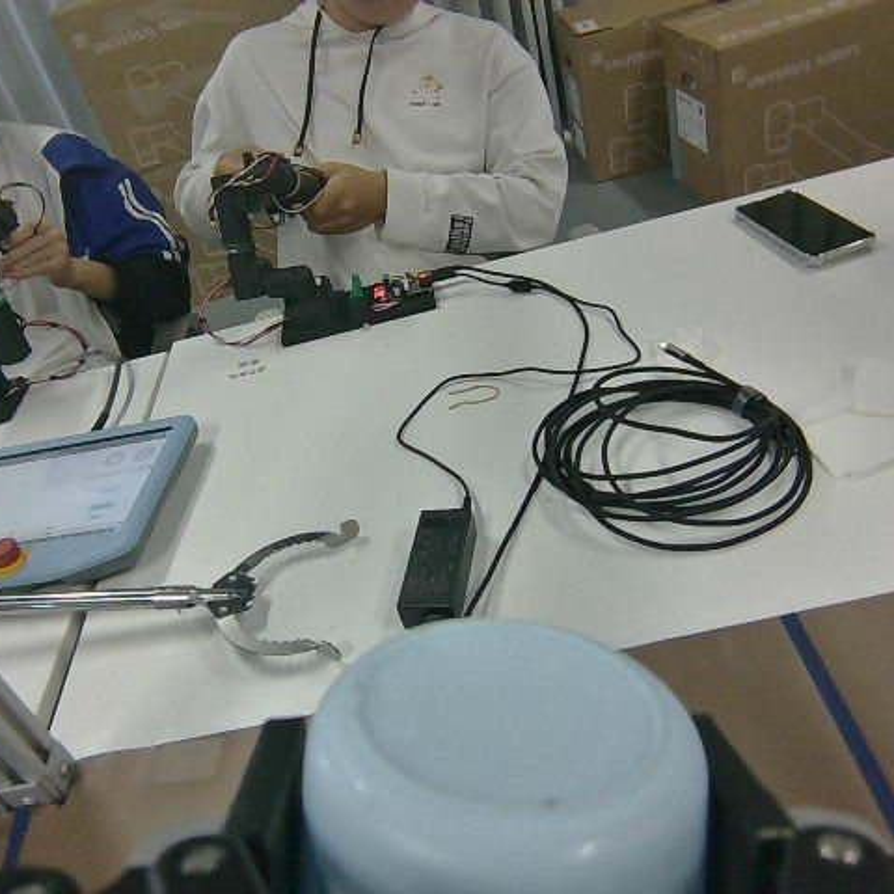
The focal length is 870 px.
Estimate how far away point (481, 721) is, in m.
0.121
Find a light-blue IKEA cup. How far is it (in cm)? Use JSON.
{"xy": [490, 755], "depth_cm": 11.5}
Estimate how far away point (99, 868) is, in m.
0.491
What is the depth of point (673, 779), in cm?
11.3
